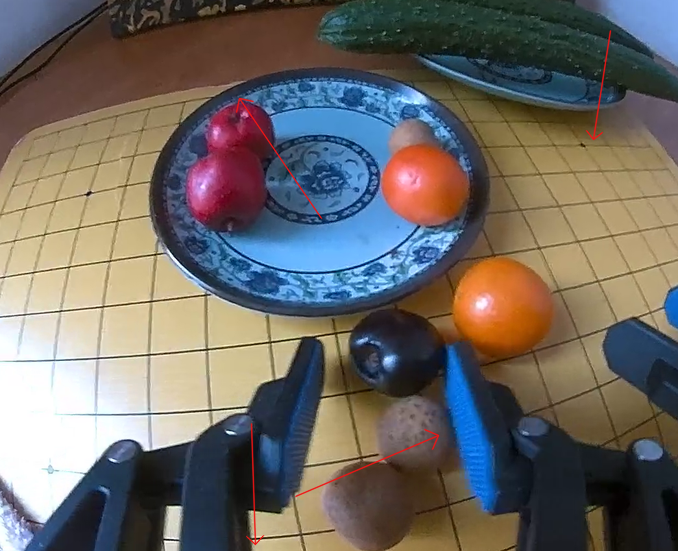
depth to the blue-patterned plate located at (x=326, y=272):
14.8 cm
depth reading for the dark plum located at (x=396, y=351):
11.2 cm
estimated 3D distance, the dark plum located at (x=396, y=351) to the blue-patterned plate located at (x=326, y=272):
4.7 cm
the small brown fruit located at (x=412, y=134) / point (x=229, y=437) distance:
13.7 cm
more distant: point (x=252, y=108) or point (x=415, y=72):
Point (x=415, y=72)
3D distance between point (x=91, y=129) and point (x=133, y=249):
11.3 cm
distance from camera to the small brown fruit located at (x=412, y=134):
16.0 cm
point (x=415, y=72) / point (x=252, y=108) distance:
12.9 cm
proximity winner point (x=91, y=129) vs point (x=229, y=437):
Point (x=229, y=437)
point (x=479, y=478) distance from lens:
7.3 cm
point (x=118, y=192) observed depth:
17.6 cm
